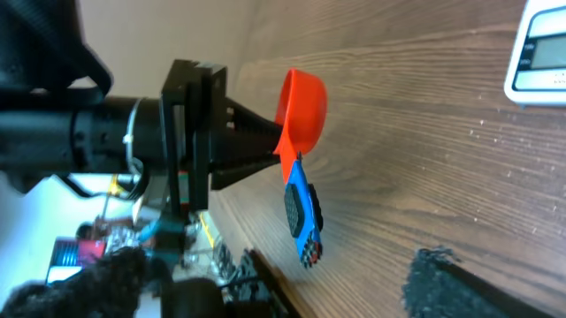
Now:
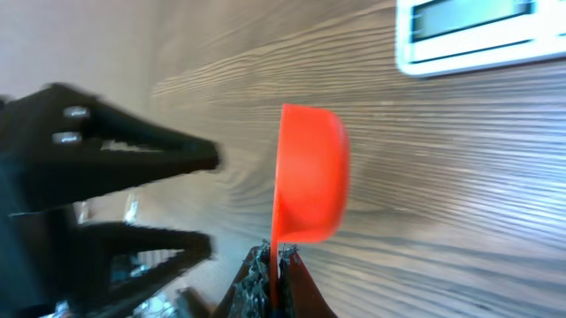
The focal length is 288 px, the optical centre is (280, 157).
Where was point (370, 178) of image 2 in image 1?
[451, 187]
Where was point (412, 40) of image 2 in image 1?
[520, 68]
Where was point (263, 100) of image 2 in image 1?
[353, 98]
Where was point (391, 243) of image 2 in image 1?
[461, 247]
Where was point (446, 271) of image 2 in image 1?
[513, 282]
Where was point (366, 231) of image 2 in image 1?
[438, 233]
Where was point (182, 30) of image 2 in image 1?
[278, 18]
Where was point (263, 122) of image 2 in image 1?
[350, 118]
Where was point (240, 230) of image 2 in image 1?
hidden
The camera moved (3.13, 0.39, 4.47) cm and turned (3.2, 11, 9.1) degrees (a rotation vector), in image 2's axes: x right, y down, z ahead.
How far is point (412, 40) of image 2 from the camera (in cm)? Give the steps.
In image 1: (520, 68)
Lens distortion: small
With the camera's turn undone = (520, 68) rotated by (-3.2, -11, -9.1) degrees = (423, 67)
Parallax in y = 67 - 40 = 27 px
Pixels from centre = 67 - 157 = -90 px
Depth = (focal length × move down - pixels from centre × move ahead) / parallax = (288 × 0.39 - (-90) × 4.47) / 27 = (112.32 - (-402.3)) / 27 = 514.62 / 27 = 19.1 cm
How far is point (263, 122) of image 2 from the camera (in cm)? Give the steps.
In image 1: (350, 118)
Lens distortion: small
With the camera's turn undone = (350, 118) rotated by (-3.2, -11, -9.1) degrees = (288, 129)
Parallax in x = 288 - 263 = 25 px
Pixels from centre = 288 - 280 = 8 px
Depth = (focal length × move right - pixels from centre × move ahead) / parallax = (288 × 3.13 - 8 × 4.47) / 25 = (901.44 - 35.76) / 25 = 865.68 / 25 = 34.6 cm
